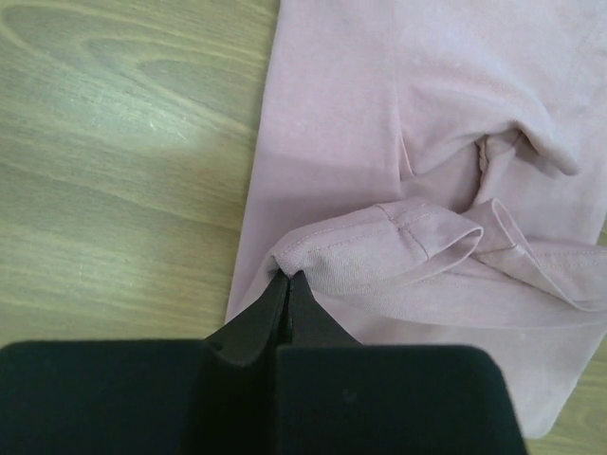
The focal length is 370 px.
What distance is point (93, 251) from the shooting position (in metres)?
0.19

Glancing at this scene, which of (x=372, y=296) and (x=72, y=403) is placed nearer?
(x=72, y=403)

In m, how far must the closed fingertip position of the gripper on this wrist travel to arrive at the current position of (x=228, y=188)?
0.07

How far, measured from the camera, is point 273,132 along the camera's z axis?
0.19 meters

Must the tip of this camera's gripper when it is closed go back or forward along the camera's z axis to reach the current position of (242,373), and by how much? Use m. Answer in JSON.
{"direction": "back", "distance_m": 0.106}

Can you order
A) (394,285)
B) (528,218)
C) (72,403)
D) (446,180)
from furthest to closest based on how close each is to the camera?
1. (528,218)
2. (446,180)
3. (394,285)
4. (72,403)

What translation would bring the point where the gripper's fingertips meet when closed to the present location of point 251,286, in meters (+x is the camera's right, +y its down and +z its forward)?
(-0.023, 0.011, 0.051)

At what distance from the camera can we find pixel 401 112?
19.8 cm

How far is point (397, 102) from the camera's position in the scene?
7.75 inches

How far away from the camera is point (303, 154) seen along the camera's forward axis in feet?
0.65

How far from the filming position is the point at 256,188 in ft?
0.65

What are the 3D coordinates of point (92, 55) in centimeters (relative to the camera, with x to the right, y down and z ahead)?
(-10.0, -8.3, 17.2)

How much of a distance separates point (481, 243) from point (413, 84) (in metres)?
0.09

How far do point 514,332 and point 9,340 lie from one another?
290 mm

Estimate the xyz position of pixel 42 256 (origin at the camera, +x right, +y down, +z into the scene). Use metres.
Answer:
(-0.132, 0.012, 0.183)

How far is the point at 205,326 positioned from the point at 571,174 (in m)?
0.24

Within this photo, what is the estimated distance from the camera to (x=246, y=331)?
8.6 cm

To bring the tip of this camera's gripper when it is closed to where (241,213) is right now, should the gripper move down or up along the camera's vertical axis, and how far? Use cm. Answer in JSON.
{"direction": "up", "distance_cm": 2.9}

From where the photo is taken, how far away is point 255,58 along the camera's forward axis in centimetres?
18.9

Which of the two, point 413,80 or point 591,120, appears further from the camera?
point 591,120

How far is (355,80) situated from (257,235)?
0.318 ft

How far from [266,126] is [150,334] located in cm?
12.9

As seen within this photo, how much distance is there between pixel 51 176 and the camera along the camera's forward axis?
0.582 ft

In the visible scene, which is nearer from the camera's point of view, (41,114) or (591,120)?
(41,114)

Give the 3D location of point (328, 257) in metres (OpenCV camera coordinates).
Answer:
(0.009, 0.010, 0.148)

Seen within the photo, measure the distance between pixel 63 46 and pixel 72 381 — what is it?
0.19 m

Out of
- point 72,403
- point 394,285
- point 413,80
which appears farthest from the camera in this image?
point 413,80
